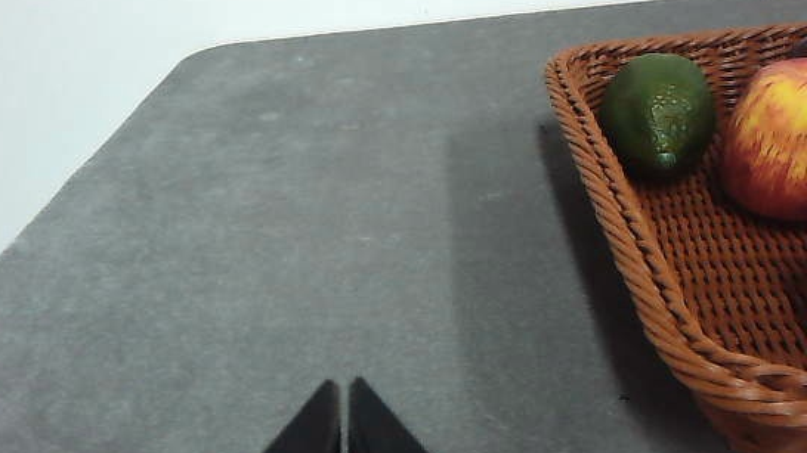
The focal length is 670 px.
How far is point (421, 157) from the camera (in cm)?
44.9
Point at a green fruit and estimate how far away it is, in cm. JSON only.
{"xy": [656, 111], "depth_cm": 33.8}
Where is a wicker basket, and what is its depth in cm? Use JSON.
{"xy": [713, 273], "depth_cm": 29.7}
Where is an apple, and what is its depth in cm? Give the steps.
Location: (766, 130)
Endpoints: (763, 68), (763, 214)
Size in the image = 214 - 68 = 146 px
True size: about 6.6 cm
Depth = focal length * true size / size in the image = 670 * 6.6 / 146 = 30.3 cm
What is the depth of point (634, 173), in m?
0.35
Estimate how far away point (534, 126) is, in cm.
46.5
